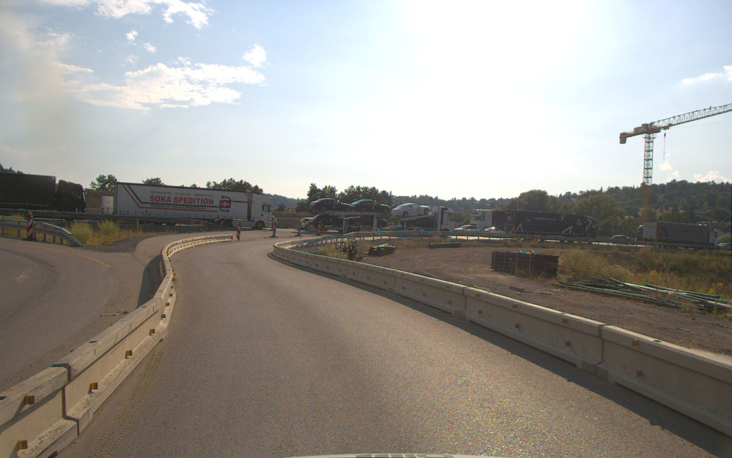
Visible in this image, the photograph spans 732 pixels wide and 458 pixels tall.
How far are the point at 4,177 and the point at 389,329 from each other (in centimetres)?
5962

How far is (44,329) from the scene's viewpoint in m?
8.87

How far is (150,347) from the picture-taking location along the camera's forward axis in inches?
281

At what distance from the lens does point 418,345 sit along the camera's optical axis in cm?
793

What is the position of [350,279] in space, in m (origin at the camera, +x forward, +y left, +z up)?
(17.50, 0.60, -1.48)

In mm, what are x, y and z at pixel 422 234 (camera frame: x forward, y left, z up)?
(70291, -5714, -1031)

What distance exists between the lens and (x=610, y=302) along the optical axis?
18830mm

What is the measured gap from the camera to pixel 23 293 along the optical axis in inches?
520

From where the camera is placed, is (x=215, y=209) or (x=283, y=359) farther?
(x=215, y=209)

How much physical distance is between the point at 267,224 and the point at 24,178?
24.3 metres

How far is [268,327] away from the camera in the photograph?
9.26 m

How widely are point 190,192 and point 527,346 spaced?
61.8 meters

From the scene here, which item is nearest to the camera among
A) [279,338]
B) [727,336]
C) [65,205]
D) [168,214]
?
[279,338]

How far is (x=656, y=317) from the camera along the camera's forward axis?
48.2 ft

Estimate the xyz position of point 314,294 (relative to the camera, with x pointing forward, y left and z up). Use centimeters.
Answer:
(1375, 128, -146)

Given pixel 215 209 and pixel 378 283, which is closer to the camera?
pixel 378 283

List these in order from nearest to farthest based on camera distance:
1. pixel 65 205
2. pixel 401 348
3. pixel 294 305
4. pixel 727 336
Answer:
pixel 401 348 < pixel 294 305 < pixel 727 336 < pixel 65 205

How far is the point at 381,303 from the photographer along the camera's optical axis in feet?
40.2

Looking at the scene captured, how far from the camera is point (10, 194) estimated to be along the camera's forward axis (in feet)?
189

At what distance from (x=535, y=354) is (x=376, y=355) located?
1928mm

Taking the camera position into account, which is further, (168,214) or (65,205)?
(168,214)

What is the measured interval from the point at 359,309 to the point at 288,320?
1481mm

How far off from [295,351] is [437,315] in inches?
147
